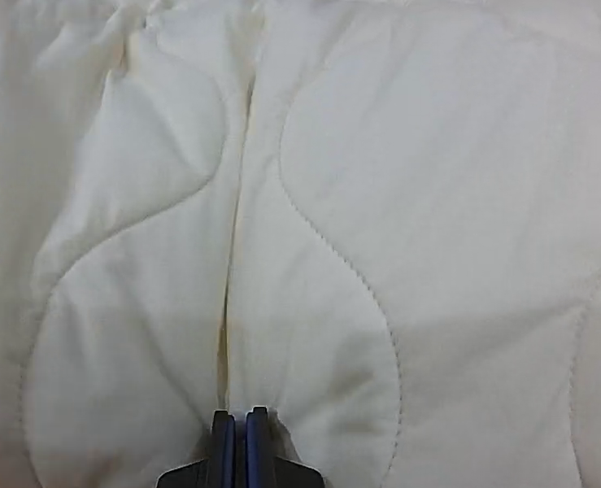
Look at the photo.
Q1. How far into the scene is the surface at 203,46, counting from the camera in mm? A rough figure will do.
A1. approx. 166 millimetres

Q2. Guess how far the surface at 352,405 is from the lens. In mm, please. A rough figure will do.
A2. approx. 107 millimetres

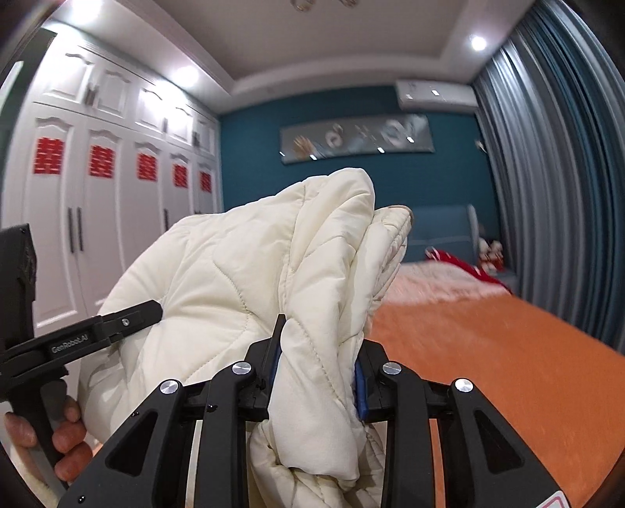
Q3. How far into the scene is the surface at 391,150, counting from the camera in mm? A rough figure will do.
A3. approx. 1936 millimetres

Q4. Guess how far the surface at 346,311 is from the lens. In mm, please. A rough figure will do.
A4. approx. 97 millimetres

